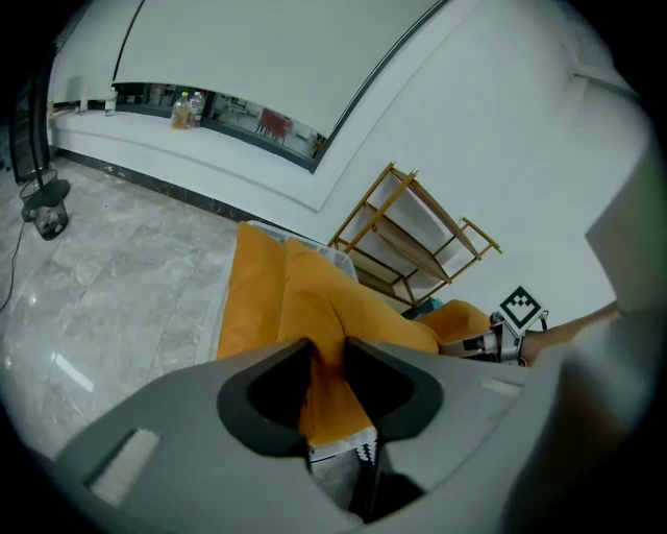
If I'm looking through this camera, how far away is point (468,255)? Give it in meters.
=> Maybe 0.893 meters.
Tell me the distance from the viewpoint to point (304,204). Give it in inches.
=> Approximately 29.9 inches.
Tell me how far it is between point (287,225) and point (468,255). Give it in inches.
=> About 47.3 inches apart.
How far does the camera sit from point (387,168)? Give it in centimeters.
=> It's about 63.5 centimeters away.
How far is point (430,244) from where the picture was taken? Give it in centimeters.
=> It's about 96.9 centimeters away.
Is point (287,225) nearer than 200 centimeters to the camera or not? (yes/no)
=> Yes.
